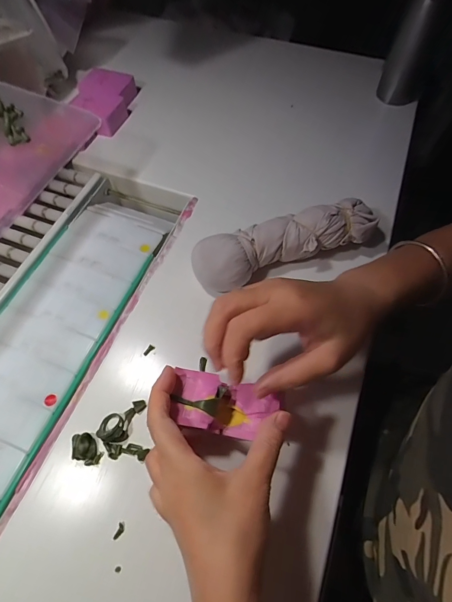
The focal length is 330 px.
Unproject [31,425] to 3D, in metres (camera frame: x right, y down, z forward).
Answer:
(-0.178, 0.115, 0.306)

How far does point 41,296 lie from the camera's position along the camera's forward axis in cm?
36.6

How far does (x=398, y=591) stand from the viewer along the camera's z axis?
28.2 centimetres

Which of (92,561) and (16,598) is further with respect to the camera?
(92,561)

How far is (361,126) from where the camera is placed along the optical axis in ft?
2.148

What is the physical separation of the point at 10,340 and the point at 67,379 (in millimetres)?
78

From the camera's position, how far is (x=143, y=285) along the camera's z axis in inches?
15.26

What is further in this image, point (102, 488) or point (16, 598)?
point (102, 488)

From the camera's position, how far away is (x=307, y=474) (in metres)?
0.295

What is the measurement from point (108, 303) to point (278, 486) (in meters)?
0.246

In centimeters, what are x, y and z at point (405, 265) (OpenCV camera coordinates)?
(16.1, -3.2, 30.0)

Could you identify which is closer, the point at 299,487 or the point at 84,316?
the point at 299,487

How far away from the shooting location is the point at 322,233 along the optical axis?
365 millimetres

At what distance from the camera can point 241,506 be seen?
8.30 inches

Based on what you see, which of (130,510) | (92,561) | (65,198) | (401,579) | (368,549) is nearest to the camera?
(401,579)

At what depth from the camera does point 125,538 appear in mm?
364

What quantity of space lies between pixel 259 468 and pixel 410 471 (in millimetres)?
126

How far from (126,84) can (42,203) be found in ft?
0.772

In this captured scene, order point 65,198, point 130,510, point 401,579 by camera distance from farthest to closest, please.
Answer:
point 65,198
point 130,510
point 401,579

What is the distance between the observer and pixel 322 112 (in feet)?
2.095

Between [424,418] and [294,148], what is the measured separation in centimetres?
64.5

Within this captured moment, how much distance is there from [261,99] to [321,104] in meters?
0.115

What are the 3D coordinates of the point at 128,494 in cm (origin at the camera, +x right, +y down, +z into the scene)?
(-11.4, 22.8, 39.2)
